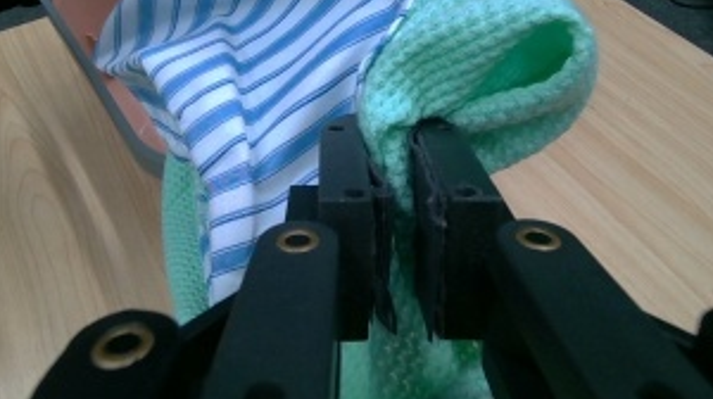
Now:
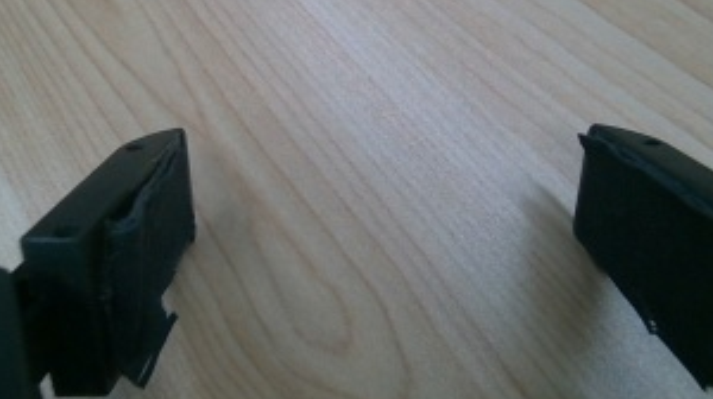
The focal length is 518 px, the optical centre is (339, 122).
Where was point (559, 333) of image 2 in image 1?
out of view
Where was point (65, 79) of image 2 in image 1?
out of view
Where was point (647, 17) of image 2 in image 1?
out of view
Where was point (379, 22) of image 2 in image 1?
out of view
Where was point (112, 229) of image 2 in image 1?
on the gripper
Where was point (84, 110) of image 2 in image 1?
out of view
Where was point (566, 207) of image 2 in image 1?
out of view
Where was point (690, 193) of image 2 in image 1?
on the gripper
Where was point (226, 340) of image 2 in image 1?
out of view
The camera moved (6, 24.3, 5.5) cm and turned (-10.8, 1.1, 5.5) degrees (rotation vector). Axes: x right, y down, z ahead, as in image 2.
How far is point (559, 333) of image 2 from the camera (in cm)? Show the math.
Same point in image 1: out of view, so can't triangulate
Estimated depth ≈ 9.4 cm
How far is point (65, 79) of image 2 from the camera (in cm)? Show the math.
Same point in image 1: out of view, so can't triangulate
Estimated depth ≈ 12.0 cm
